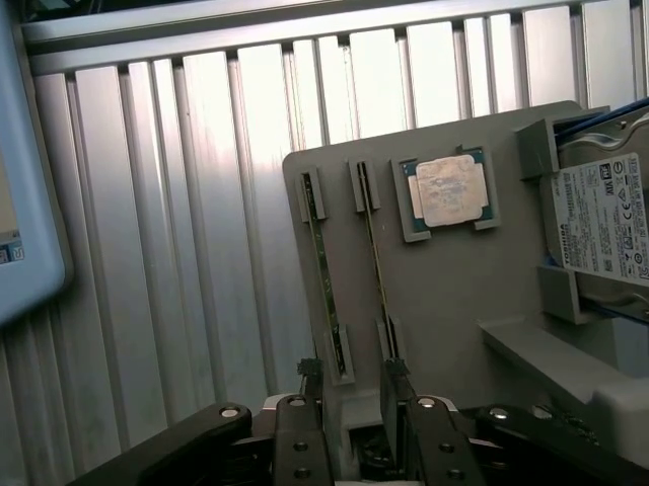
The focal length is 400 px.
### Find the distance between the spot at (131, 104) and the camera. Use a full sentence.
The spot at (131, 104) appears at a camera distance of 290 millimeters.

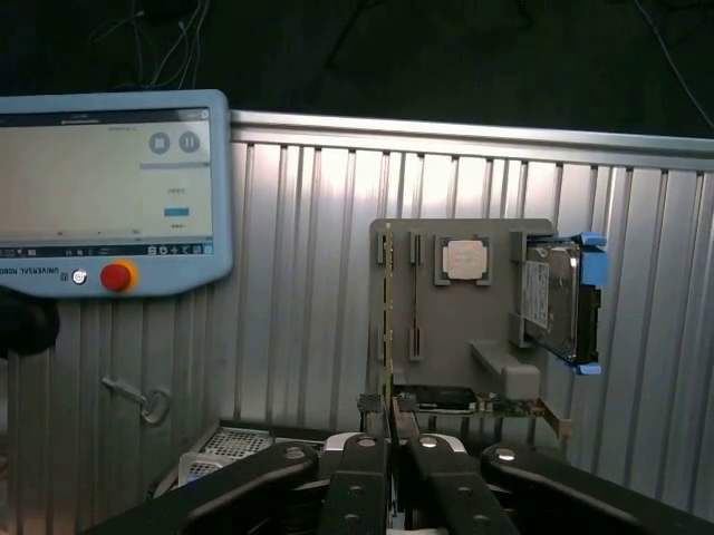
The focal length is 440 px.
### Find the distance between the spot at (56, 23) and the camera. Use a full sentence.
The spot at (56, 23) appears at a camera distance of 1371 millimeters.

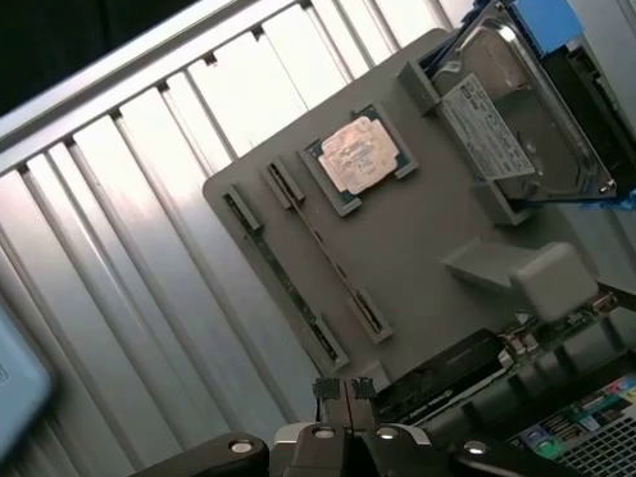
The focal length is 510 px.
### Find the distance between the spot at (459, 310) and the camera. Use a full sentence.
The spot at (459, 310) appears at a camera distance of 365 millimeters.

